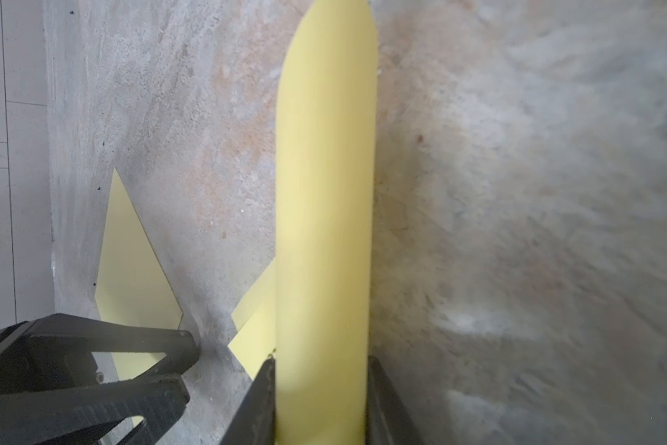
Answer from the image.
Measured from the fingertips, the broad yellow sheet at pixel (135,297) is 204 mm away.
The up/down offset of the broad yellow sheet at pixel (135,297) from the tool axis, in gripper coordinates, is 88 mm down.
